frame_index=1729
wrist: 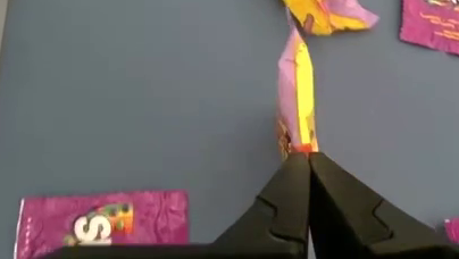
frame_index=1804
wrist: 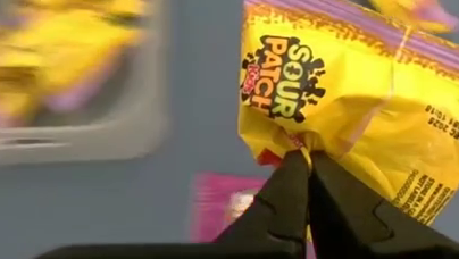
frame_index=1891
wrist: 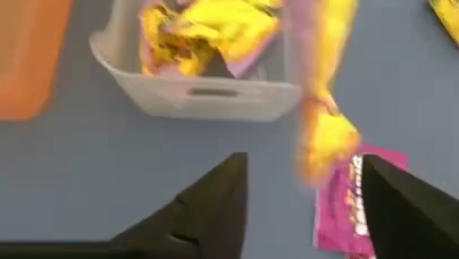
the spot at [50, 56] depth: 0.26 metres
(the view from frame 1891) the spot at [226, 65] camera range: 0.26 metres
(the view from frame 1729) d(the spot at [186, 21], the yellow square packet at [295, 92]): 0.12 metres
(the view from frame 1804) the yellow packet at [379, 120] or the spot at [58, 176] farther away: The spot at [58, 176]
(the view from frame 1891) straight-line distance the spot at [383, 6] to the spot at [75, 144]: 0.29 metres
